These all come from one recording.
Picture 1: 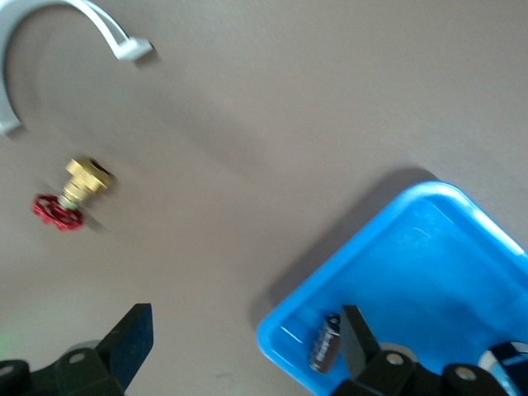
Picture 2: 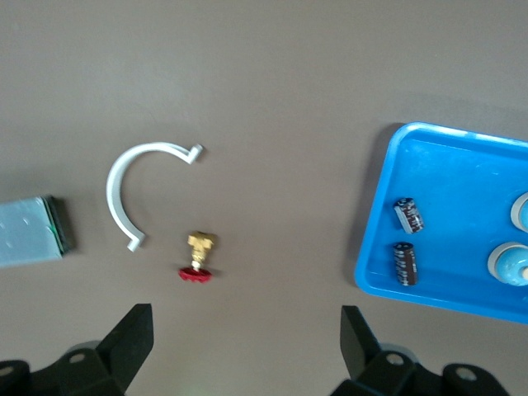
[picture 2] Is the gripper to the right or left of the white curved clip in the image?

Right

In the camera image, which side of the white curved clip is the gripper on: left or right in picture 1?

Right

